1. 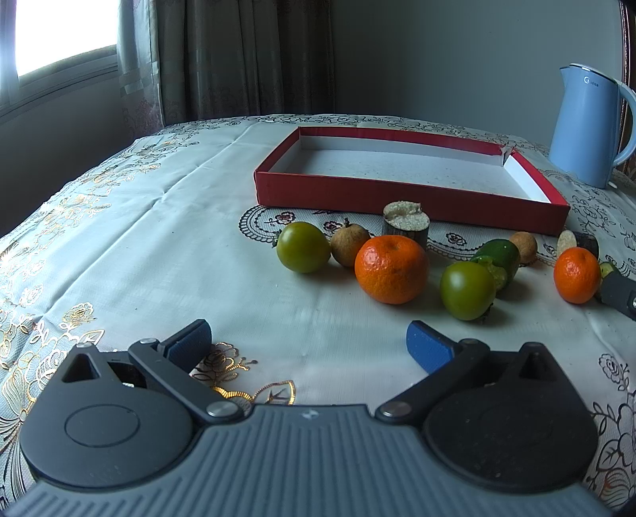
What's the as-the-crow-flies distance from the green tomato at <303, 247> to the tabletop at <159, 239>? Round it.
14 centimeters.
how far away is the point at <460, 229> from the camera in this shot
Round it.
24 centimeters.
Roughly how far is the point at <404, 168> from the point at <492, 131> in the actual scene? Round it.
94 centimeters.
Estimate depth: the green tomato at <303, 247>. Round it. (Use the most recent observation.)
18 centimeters.
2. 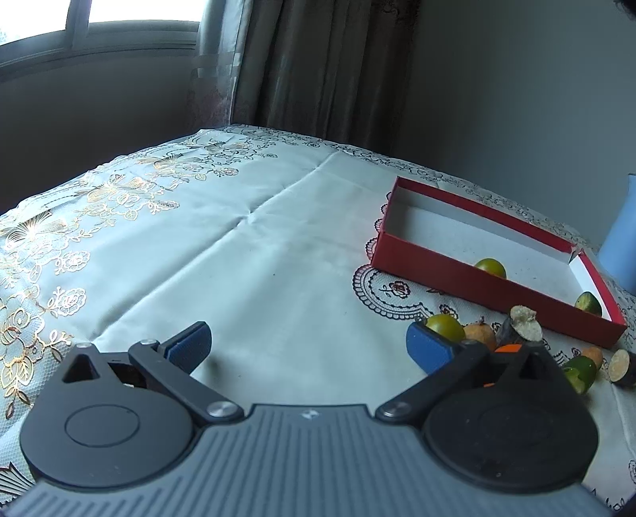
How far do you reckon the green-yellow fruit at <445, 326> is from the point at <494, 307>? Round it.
10 centimeters.
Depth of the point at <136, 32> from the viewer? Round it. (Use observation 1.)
54 centimeters.
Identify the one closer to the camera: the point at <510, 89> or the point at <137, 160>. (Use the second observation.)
The point at <137, 160>.
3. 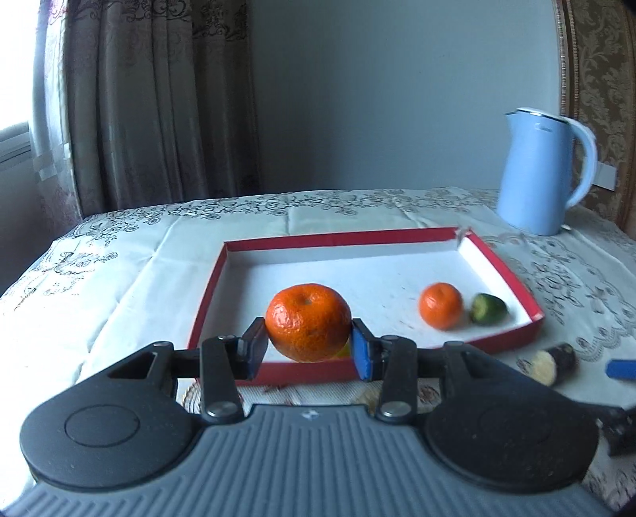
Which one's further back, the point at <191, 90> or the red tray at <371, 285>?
The point at <191, 90>.
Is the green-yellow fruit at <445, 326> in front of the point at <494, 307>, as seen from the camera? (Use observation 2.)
Yep.
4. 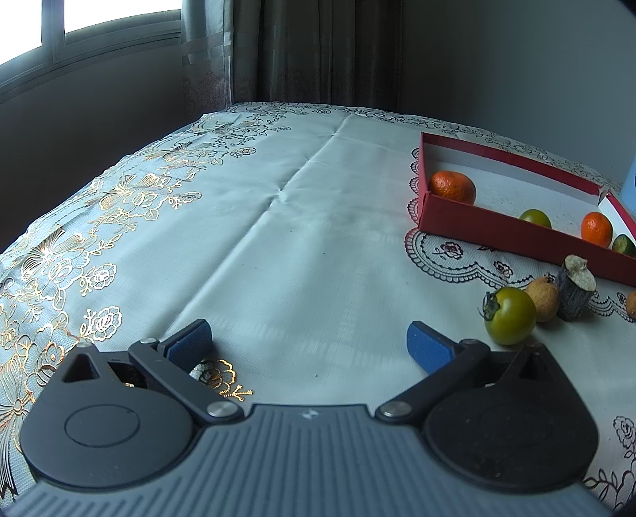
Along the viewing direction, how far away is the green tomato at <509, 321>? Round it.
13 centimeters.
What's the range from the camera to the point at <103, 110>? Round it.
55 centimeters.
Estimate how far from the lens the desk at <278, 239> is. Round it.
22 centimeters.
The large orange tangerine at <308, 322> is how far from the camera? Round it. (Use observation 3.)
13 centimeters.
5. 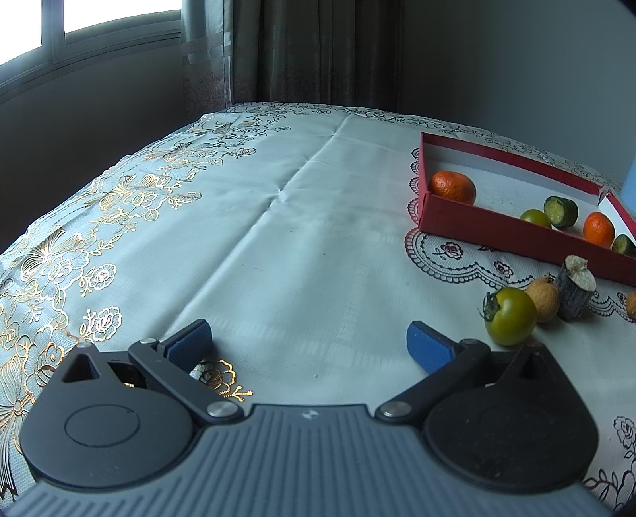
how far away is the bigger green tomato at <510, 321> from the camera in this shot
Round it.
13 centimeters.
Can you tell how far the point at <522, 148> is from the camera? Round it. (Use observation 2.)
90 centimeters.
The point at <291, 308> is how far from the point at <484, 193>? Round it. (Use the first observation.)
18 centimeters.
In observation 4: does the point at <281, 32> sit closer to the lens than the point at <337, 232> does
Nope.
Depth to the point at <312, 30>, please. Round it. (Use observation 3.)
95 centimeters.
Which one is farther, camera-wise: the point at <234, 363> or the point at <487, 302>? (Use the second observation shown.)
The point at <487, 302>.
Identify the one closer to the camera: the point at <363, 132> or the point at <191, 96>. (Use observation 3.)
The point at <191, 96>.
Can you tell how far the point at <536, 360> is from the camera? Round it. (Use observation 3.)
19 centimeters.
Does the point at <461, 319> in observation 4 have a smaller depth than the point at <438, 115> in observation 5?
Yep.
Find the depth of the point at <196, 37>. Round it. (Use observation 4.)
57 centimeters.
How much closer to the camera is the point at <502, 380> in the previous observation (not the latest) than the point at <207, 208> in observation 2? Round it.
23 centimeters.
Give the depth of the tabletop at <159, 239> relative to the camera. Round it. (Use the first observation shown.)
24 centimeters.
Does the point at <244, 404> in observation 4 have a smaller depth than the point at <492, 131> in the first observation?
Yep.
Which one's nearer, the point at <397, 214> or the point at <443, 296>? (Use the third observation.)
The point at <443, 296>.
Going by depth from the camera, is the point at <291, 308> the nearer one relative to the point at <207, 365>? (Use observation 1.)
Nope.
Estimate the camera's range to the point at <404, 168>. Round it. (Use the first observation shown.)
34 centimeters.
